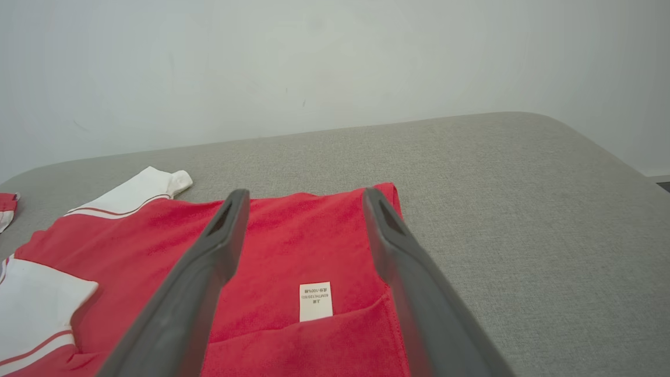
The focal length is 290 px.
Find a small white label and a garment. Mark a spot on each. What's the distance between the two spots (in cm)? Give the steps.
Small white label: at (314, 291), depth ≈ 22.9 cm
Garment: at (115, 245), depth ≈ 29.7 cm
Offset across the image ≈ 21.1 cm
Depth offset = 29.7 − 22.9 = 6.8 cm
Distance = √(offset across the image² + depth offset²) = √(21.1² + 6.8²) = 22.2 cm
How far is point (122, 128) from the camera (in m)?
0.694
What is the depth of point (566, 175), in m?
0.316
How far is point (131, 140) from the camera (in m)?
0.710
